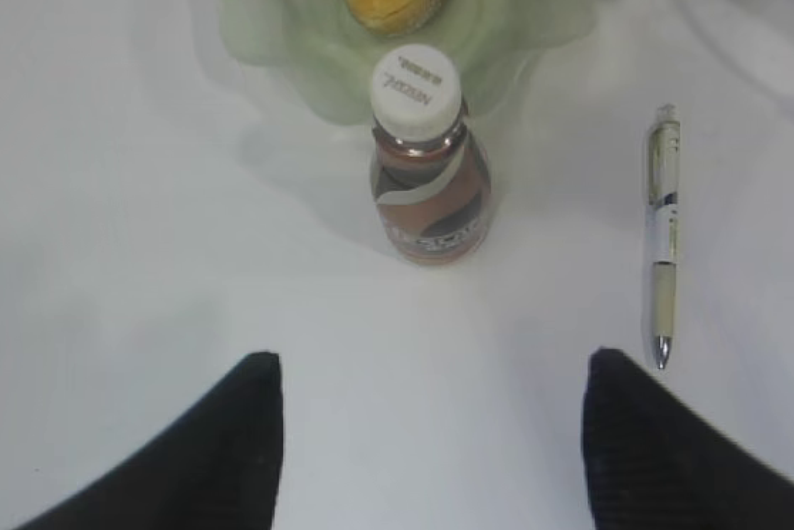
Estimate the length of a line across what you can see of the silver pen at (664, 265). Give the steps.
Actual span ≈ 15.0 cm
Endpoints: (664, 107), (664, 368)
Apparent span = 368 − 107 = 261 px
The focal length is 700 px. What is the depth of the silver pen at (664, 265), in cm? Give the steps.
Distance = focal length × actual span ÷ apparent span = 700 × 15.0 ÷ 261 = 40.2 cm
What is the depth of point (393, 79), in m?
0.242
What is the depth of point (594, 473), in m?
0.113
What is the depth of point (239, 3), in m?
0.398
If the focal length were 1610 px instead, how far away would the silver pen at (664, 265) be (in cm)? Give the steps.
Distance = focal length × actual span ÷ apparent span = 1610 × 15.0 ÷ 261 = 92.5 cm
